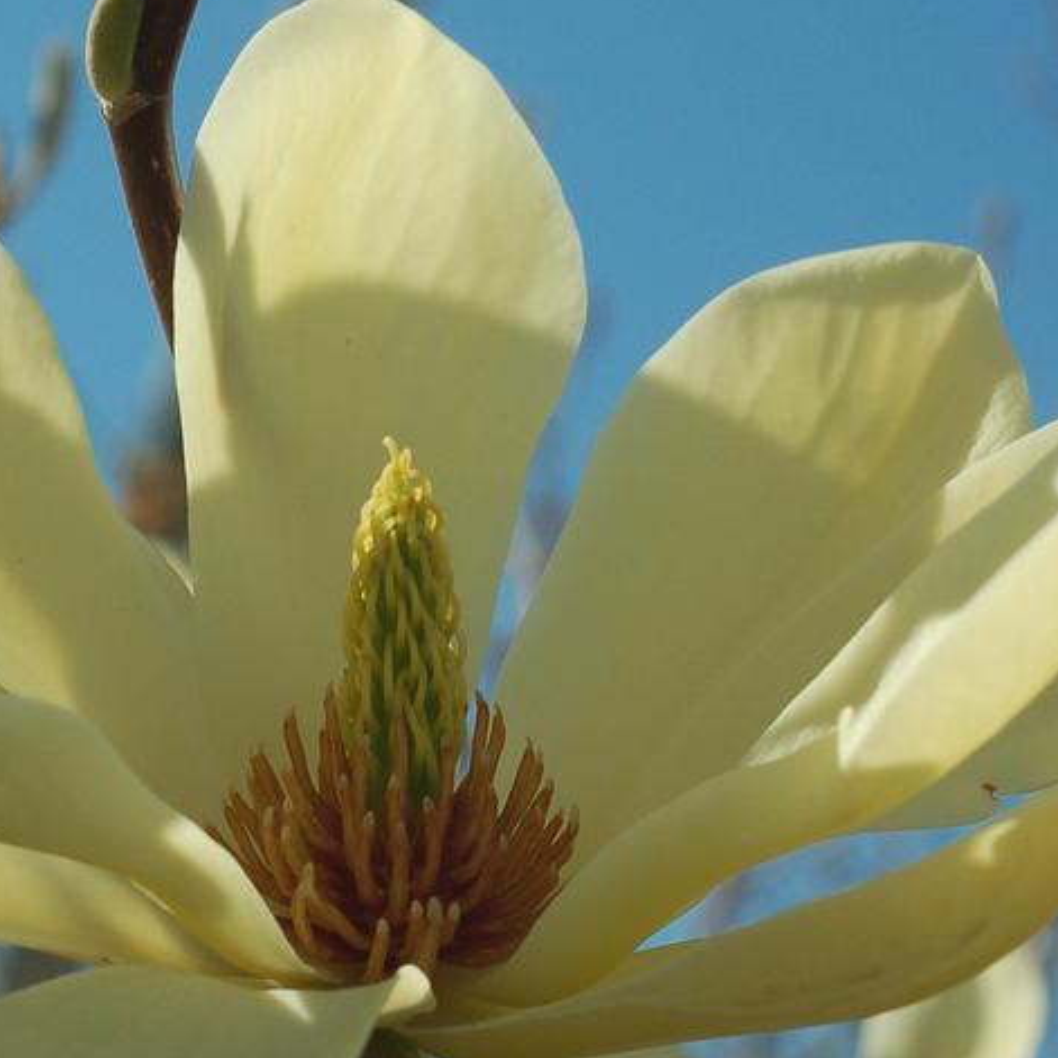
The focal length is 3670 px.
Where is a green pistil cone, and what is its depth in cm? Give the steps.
Pixel: (400, 632)
Endpoints: (387, 439), (414, 803)
Apparent size = sqrt((414 - 387)^2 + (803 - 439)^2) = 365 px
True size ≈ 2.2 cm
Distance from the camera = focal length * true size / apparent size = 3670 * 2.2 / 365 = 22.1 cm
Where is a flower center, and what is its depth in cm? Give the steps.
Pixel: (400, 778)
Endpoints: (391, 441), (400, 962)
Apparent size = sqrt((400 - 391)^2 + (962 - 441)^2) = 521 px
True size ≈ 3.2 cm
Distance from the camera = focal length * true size / apparent size = 3670 * 3.2 / 521 = 22.5 cm
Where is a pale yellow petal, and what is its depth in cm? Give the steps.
Pixel: (358, 326)
Endpoints: (270, 744), (405, 10)
Apparent size = sqrt((405 - 270)^2 + (744 - 10)^2) = 746 px
True size ≈ 4.7 cm
Distance from the camera = focal length * true size / apparent size = 3670 * 4.7 / 746 = 23.1 cm
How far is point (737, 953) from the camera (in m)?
0.185
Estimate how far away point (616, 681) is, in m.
0.229
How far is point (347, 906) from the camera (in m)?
0.225
